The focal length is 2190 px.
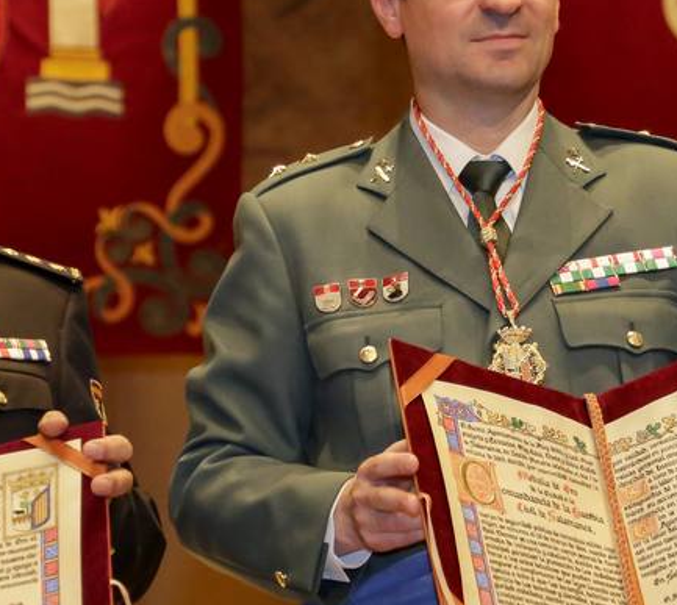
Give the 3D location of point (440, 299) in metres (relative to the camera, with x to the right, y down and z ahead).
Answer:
(0.12, 0.00, 2.54)

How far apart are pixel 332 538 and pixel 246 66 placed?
3.08m

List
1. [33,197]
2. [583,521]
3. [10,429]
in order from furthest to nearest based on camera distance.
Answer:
[33,197] > [10,429] > [583,521]

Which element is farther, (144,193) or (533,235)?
(144,193)

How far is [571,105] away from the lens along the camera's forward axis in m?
5.00

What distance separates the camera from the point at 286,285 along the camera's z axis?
2.60m

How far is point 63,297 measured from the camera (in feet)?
9.61

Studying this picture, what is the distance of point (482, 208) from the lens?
2614mm

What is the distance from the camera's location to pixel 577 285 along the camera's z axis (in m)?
2.52

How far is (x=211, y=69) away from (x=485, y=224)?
2.43 metres

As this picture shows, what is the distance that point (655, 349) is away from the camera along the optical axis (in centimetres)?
251

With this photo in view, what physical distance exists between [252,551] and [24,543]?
0.90 ft

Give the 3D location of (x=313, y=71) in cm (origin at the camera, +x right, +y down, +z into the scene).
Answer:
(-6, -56, 531)

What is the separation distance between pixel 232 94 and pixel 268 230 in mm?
2332

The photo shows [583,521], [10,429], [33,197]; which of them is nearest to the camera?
[583,521]

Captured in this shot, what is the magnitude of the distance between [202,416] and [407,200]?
0.36 meters

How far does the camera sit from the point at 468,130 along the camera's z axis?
267cm

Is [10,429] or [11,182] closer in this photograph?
[10,429]

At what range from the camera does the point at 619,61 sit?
503 centimetres

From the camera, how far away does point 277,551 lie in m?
2.39

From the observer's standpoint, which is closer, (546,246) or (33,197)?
(546,246)

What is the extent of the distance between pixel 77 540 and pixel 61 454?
0.10 metres

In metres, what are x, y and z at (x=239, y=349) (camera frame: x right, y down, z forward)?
(-0.12, 0.06, 2.59)
